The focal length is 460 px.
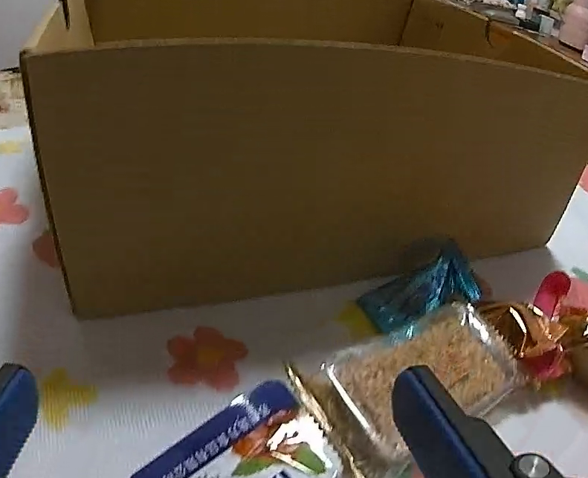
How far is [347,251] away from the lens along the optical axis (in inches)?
8.54

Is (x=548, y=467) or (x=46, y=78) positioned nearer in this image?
(x=548, y=467)

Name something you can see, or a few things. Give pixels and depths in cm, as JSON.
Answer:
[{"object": "gold-orange packet", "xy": [586, 344], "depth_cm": 18.6}, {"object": "teal wrapper", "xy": [422, 285], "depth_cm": 22.1}, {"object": "brown cardboard box", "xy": [296, 166], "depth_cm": 17.2}]

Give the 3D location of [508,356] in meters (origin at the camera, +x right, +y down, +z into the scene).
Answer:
(0.097, 0.051, 0.183)

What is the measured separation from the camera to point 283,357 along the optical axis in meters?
0.193

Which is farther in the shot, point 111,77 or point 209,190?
point 209,190

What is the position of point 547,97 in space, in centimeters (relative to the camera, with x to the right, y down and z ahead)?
(12.9, -6.9, 19.5)

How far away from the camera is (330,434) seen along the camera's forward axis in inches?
5.95

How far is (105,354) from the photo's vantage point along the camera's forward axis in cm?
17.7

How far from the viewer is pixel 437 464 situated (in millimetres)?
89

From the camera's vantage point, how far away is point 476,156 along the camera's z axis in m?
0.203

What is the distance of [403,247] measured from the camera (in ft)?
0.757

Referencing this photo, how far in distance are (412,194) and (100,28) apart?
26.7cm

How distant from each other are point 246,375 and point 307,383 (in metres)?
0.030

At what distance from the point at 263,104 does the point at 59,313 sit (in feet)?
0.435

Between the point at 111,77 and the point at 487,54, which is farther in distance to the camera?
the point at 487,54

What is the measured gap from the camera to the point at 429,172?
199 mm

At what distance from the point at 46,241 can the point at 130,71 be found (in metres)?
0.142
